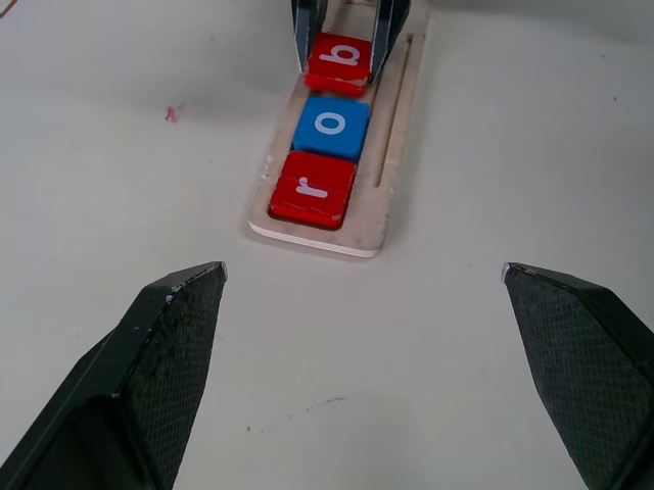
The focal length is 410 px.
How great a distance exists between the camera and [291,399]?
14.7 centimetres

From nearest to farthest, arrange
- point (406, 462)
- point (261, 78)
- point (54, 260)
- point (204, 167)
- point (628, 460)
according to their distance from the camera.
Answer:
point (628, 460)
point (406, 462)
point (54, 260)
point (204, 167)
point (261, 78)

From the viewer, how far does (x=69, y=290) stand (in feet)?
0.53

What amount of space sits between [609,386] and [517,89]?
0.19m

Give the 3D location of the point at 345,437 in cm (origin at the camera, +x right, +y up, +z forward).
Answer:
(0.7, -6.8, 14.1)

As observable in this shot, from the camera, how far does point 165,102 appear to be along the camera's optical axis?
21.0 cm

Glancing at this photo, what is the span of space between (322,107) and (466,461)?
0.16 meters

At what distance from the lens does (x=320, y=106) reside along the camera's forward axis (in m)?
0.20

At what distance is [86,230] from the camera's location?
0.18 m

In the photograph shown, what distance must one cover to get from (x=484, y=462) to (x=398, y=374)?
0.04 metres

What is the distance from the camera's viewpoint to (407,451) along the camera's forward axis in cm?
13.8

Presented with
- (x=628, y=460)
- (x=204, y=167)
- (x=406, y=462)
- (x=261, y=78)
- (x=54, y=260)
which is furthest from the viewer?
(x=261, y=78)

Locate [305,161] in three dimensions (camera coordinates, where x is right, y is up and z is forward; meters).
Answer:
(-0.010, 0.038, 0.182)

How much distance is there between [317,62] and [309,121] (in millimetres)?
35

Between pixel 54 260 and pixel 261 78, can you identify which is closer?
pixel 54 260

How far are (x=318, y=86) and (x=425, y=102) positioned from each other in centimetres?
5.7

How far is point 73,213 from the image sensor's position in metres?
0.18

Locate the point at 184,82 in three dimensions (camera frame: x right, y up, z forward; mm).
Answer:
(-77, 89, 217)

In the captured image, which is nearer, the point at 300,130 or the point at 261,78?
the point at 300,130

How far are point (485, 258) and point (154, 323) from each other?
144 mm

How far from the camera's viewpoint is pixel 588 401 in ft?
0.23

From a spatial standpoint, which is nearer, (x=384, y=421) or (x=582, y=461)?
(x=582, y=461)

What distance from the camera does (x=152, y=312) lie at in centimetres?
7.0
